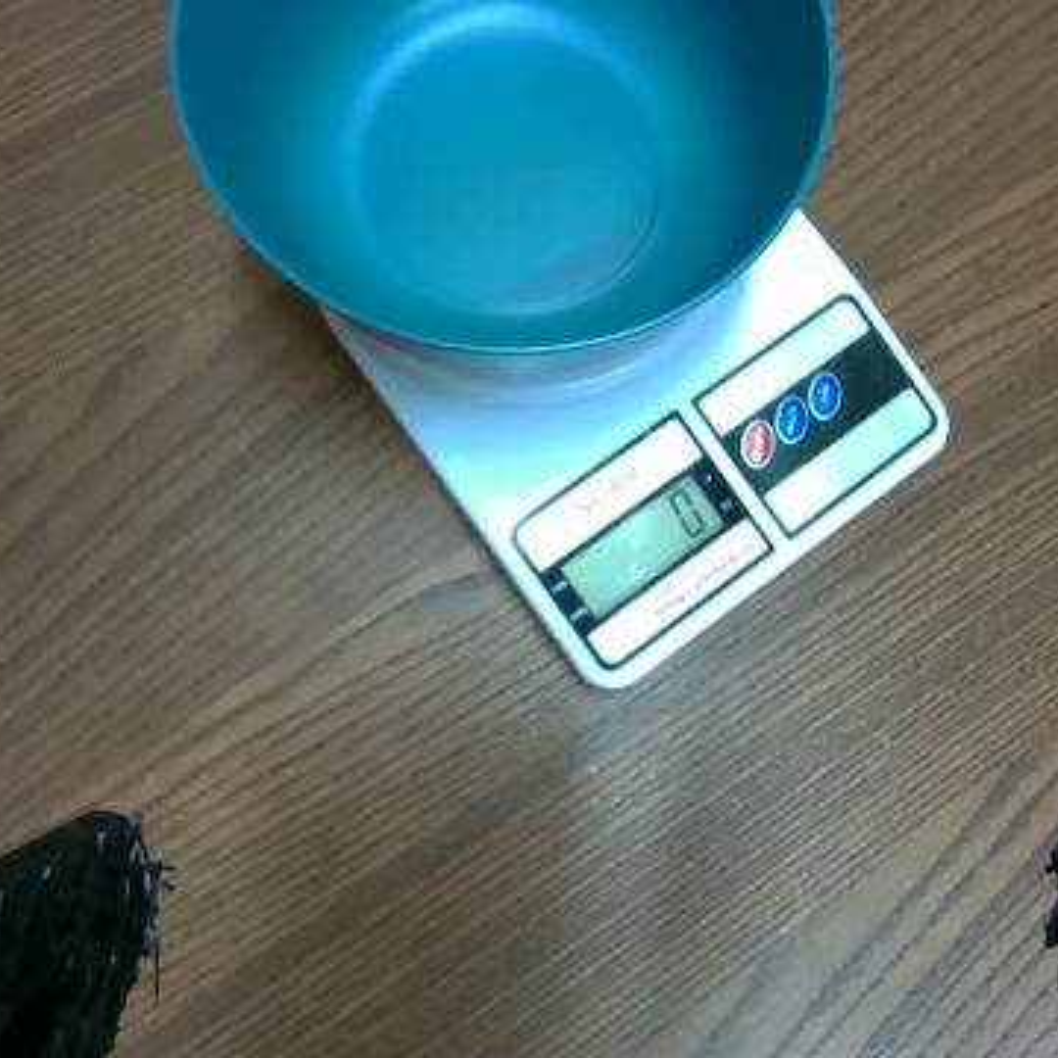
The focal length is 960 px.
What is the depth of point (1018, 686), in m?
0.33
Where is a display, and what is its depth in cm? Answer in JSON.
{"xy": [674, 524], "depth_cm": 30.6}
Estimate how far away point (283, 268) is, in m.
0.22
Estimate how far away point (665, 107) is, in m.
0.30
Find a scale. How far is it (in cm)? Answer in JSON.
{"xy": [653, 459], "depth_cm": 30.6}
